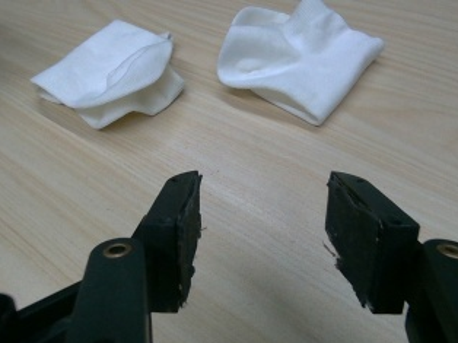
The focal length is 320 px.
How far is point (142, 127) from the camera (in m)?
0.195
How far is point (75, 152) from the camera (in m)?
0.188
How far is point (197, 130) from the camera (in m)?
0.191
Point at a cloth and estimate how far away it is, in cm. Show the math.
Location: (296, 57)
Edges: (232, 24), (356, 80)
Size in the image = sqrt((356 - 232)^2 + (80 - 24)^2) = 136 px
Actual size: about 8.4 cm
Depth = focal length * actual size / size in the image = 320 * 8.4 / 136 = 19.8 cm
